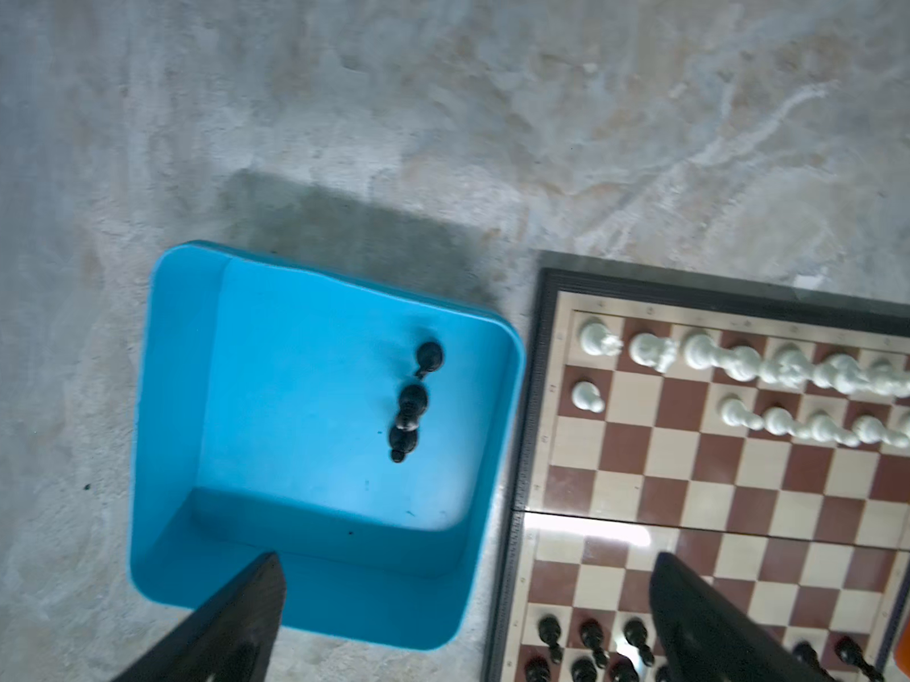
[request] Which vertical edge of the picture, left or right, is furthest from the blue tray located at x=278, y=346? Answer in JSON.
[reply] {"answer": "right"}
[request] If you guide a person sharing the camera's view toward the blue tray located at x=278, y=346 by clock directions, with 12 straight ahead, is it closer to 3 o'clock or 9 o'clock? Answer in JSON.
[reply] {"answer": "9 o'clock"}
